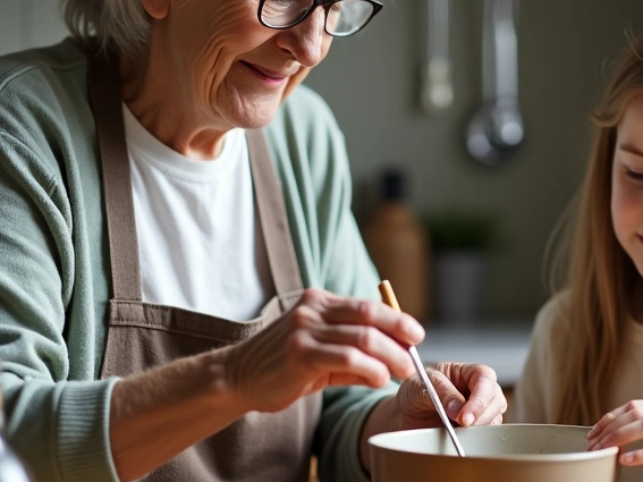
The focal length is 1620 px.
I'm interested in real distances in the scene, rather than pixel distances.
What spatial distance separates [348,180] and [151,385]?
0.62 m

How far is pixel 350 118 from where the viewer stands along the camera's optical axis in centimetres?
333

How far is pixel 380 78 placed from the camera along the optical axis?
334 centimetres

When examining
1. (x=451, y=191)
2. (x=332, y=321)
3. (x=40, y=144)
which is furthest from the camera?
(x=451, y=191)

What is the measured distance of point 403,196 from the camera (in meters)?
3.25

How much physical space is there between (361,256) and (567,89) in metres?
1.66

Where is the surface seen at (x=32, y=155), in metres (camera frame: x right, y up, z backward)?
(-0.27, 0.08, -1.55)

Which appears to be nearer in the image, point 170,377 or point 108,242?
point 170,377

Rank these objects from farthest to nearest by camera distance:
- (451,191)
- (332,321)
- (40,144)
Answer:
(451,191)
(40,144)
(332,321)

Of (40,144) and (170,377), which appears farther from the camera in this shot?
(40,144)

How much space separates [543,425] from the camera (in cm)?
137

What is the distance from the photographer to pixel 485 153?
341 centimetres

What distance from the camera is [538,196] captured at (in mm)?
3456

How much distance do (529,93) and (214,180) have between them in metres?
1.81

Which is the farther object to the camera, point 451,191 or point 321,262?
point 451,191

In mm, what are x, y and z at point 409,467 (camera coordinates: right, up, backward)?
(68, -174, -1246)

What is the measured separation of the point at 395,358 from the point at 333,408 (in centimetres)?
57

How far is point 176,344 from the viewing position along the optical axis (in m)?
1.67

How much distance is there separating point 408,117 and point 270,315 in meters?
1.70

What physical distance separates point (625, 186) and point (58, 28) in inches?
66.7

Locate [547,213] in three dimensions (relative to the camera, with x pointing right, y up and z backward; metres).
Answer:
(0.48, 0.06, -3.46)

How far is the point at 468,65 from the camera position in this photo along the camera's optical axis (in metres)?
3.39

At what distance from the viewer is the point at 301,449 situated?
1.75 metres
